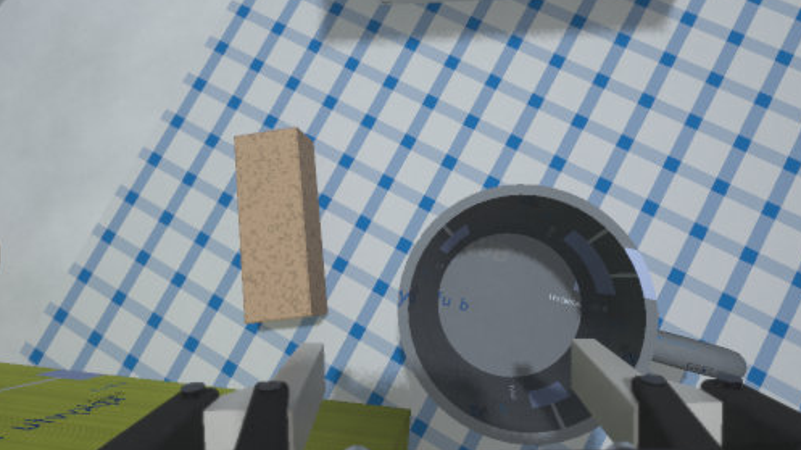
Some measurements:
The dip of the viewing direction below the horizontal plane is 79°.
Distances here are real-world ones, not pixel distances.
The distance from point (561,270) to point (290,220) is 117 millimetres.
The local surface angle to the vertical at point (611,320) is 4°.
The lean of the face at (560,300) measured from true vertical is 90°.
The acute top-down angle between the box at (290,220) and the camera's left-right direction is 84°.
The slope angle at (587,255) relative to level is 85°.
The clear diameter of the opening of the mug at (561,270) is 71 millimetres.
